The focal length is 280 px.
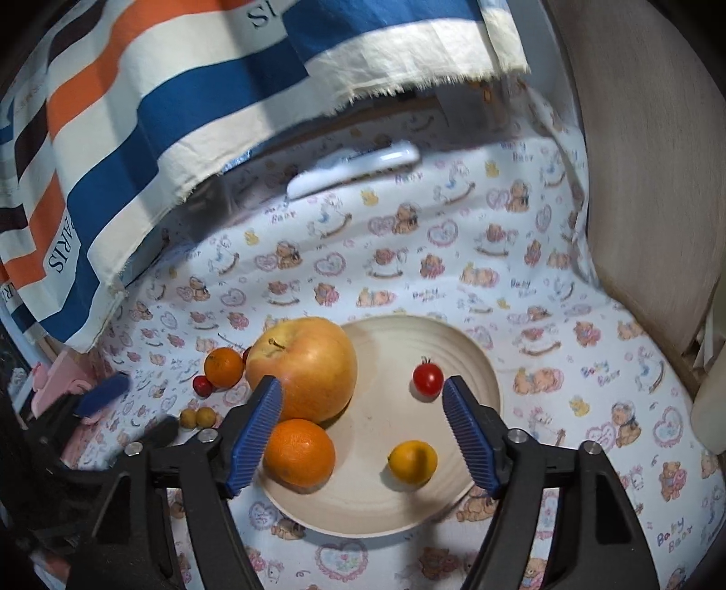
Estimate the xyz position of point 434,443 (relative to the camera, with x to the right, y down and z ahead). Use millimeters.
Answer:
(49, 96, 173)

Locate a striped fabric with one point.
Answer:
[181, 91]

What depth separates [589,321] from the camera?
0.691 ft

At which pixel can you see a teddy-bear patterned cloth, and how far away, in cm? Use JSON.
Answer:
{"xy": [408, 253], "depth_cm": 31.2}

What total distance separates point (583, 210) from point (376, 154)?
0.811ft

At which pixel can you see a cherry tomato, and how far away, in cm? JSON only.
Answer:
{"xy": [428, 379], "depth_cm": 19.9}

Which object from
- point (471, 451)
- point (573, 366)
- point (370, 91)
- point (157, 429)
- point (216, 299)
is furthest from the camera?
point (216, 299)

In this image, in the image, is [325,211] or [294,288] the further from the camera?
[294,288]

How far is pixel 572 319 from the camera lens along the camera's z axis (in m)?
0.223

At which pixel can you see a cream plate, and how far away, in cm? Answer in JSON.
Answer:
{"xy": [472, 358], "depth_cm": 20.4}

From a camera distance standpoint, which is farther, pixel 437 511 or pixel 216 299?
pixel 216 299

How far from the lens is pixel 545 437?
0.153m

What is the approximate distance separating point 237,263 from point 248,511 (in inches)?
10.03

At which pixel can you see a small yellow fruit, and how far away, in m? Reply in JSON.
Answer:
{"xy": [413, 462], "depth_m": 0.143}

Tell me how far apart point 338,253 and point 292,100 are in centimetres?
18.9

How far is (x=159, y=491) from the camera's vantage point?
5.7 centimetres

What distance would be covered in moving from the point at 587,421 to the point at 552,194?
9.77 inches

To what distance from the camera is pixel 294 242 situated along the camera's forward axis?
0.928ft

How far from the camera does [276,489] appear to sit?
0.159 meters

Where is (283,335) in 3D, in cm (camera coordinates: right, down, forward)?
(-6.0, 2.2, 20.3)

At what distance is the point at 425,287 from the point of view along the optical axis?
327 millimetres

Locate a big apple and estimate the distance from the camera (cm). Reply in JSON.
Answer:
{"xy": [308, 363], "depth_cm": 17.5}

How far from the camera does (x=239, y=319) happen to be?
0.359 meters
